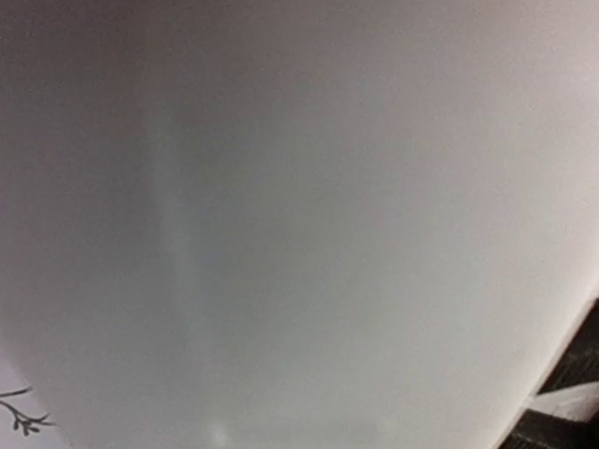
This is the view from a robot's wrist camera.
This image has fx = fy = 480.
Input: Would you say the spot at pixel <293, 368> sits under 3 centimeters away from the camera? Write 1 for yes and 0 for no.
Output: 0
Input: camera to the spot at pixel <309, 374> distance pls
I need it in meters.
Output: 0.045
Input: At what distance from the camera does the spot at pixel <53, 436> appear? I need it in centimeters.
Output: 19.2
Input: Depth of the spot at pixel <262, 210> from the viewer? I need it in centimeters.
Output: 4.5
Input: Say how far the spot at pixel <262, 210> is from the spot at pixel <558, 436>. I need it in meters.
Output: 0.078
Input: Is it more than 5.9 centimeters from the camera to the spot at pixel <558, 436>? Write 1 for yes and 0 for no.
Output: 1
